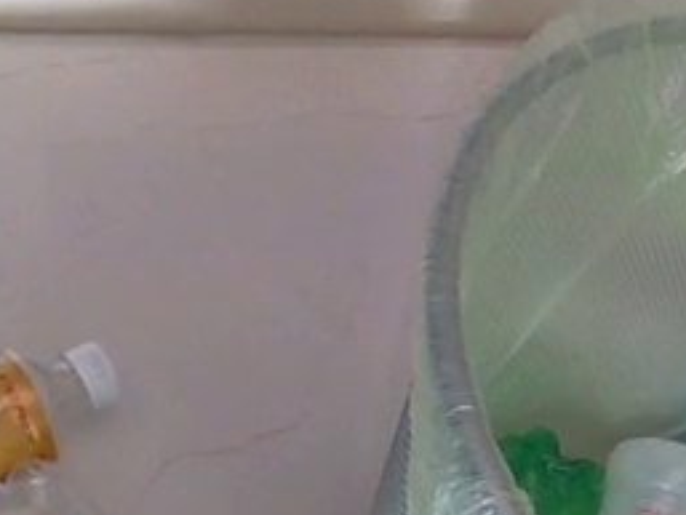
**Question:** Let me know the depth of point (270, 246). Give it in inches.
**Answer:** 23.9

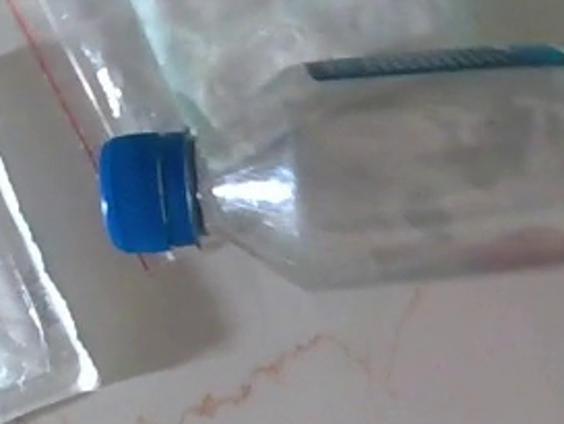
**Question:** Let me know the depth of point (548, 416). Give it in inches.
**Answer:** 9.8

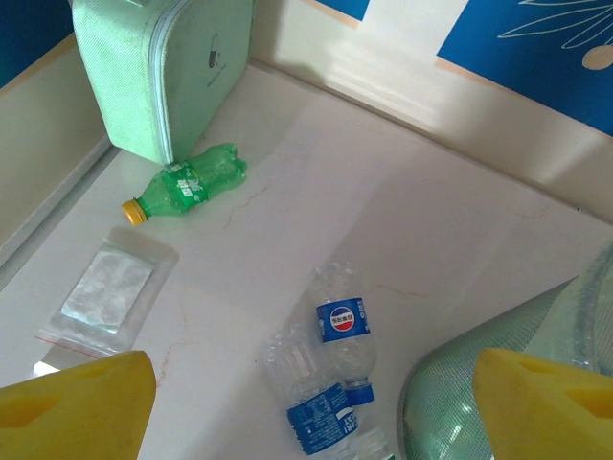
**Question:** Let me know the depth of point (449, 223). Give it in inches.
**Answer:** 23.1

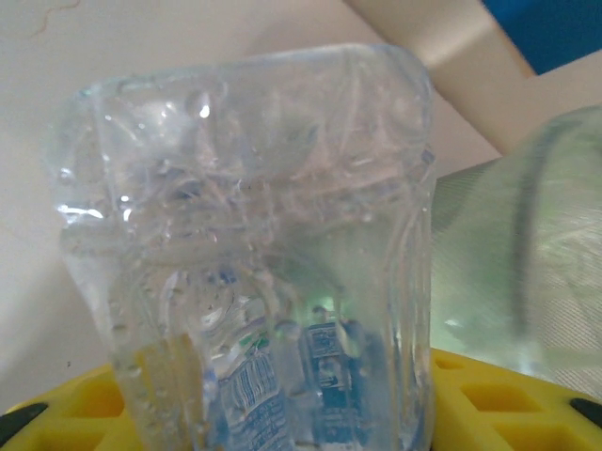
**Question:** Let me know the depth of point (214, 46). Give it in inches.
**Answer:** 16.2

